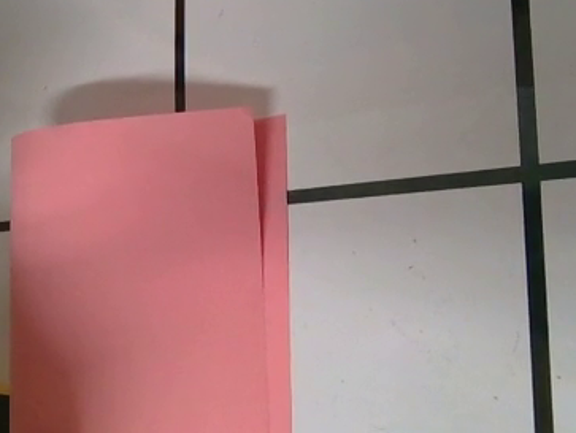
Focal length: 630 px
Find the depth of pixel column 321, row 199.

That's 17.5 cm.

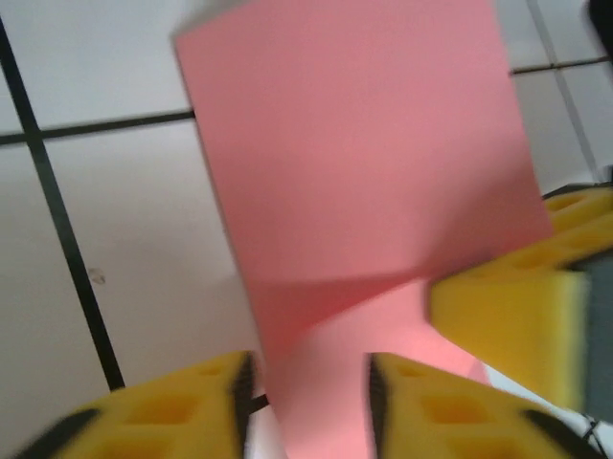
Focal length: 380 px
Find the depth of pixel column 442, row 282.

That's 11.2 cm.

